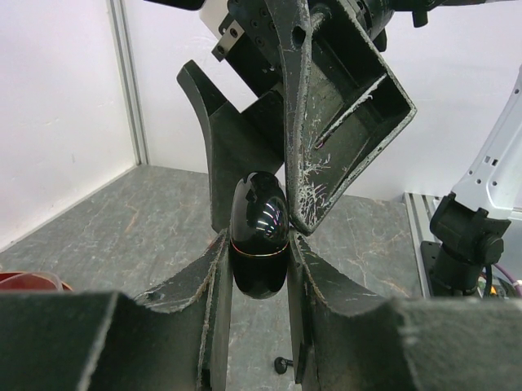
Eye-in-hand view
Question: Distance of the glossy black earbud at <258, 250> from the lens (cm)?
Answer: 12 cm

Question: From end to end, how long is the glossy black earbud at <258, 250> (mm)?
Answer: 52 mm

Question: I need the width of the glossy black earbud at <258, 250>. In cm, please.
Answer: 2 cm

